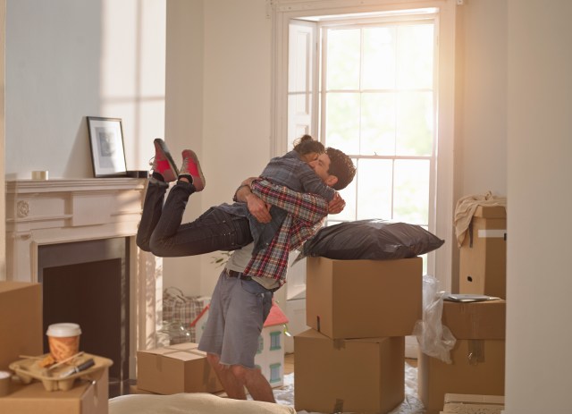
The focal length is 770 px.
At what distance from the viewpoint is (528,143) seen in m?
2.69

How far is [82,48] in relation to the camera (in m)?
4.07

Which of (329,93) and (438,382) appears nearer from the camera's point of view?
(438,382)

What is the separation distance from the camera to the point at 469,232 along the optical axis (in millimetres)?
4277

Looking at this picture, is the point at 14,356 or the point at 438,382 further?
the point at 438,382

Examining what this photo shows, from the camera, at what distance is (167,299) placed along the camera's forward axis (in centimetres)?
517

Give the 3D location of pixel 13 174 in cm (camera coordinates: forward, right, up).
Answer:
(363, -129, 15)

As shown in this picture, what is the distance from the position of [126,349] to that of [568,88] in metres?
2.95

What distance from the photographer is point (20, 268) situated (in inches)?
144

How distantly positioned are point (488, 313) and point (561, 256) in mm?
1206

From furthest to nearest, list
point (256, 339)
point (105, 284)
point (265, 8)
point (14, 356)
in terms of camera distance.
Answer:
point (265, 8), point (105, 284), point (256, 339), point (14, 356)

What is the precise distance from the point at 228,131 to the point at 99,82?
1.39 meters

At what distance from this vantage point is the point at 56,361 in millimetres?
1704

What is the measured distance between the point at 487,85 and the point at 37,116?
268 centimetres

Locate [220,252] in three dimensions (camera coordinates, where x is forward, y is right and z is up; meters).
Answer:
(5.39, -0.46, -0.32)

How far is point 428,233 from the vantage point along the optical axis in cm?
388

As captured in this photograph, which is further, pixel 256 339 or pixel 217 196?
pixel 217 196

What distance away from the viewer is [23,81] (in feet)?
12.0

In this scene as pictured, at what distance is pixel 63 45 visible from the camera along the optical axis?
3.93 meters

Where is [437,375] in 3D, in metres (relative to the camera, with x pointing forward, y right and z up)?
(3.87, 0.77, -0.85)

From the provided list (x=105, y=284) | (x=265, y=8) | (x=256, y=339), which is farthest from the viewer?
(x=265, y=8)

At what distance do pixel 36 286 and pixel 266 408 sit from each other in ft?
3.66

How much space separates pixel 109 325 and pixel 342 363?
149 centimetres
